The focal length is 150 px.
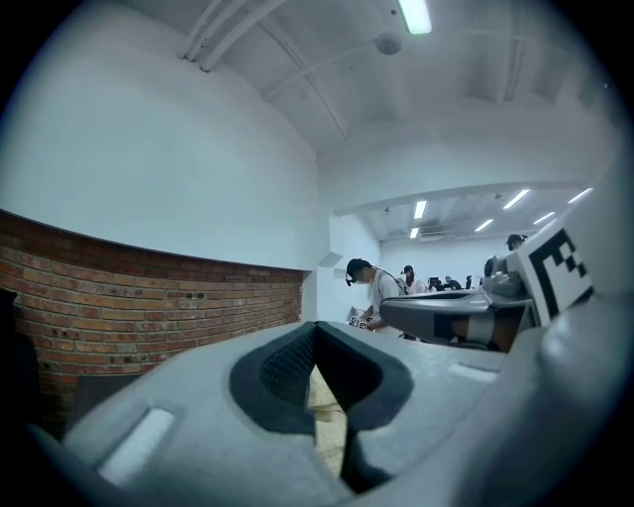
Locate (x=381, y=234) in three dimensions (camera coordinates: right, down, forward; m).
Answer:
(2.616, -0.657, 5.695)

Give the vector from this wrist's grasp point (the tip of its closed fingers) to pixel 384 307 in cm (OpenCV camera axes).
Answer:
(5.6, 0.0, 1.8)

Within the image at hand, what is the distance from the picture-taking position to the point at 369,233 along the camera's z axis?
4.762 meters

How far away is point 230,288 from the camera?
3.123 feet

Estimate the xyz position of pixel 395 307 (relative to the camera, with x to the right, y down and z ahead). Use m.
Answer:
(0.069, 0.050, 0.116)

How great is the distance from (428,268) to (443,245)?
1162mm

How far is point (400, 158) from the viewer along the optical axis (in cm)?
138.9

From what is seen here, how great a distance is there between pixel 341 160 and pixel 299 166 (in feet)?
1.937

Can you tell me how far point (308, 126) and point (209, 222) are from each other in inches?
64.63

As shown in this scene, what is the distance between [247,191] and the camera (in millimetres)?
973

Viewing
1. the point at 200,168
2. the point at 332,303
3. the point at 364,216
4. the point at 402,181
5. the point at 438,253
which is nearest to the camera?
the point at 200,168

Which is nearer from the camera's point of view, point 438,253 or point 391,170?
point 391,170

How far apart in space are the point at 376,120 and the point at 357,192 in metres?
1.126

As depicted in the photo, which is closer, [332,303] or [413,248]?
[332,303]

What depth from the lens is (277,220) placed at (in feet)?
4.048

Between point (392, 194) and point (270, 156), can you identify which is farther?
point (392, 194)

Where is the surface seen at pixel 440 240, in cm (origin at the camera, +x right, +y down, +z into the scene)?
(507.1, -42.7, 510.5)

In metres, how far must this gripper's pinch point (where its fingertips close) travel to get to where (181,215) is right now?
0.886

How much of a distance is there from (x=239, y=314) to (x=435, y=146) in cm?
250.4

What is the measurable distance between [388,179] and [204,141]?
167.1cm

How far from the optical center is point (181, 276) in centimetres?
68.3

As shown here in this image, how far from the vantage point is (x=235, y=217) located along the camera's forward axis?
88.8 cm

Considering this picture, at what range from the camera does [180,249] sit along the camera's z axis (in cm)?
59.7

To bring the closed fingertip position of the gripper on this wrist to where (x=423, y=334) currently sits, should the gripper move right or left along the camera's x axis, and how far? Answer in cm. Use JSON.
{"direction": "right", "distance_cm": 7.4}

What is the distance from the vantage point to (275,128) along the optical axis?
1.236m

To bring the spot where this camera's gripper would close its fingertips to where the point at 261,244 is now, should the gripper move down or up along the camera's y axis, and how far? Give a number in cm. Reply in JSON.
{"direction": "up", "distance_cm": 10.1}

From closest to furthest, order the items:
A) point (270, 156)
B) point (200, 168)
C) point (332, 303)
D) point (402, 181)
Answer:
point (200, 168)
point (270, 156)
point (402, 181)
point (332, 303)
